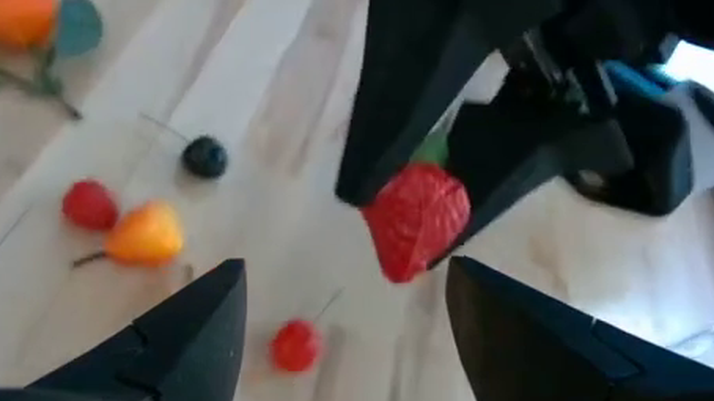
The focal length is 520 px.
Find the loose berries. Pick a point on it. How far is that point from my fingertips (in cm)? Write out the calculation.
Where the fingertips would meet: pixel (360, 285), depth ≈ 10.9 cm
Loose berries: pixel (90, 205), depth ≈ 24.1 cm
Ahead = object depth - fingertip depth = 24.1 - 10.9 = 13.2 cm
Right of the fingertips ≈ -11.4 cm
Down from the fingertips ≈ -1.5 cm
Distance = sqrt(ahead^2 + right^2 + down^2) = sqrt(13.2^2 + (-11.4)^2 + (-1.5)^2) = 17.5 cm
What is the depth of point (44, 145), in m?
0.266
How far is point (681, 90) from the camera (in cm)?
45.2
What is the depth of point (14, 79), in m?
0.276
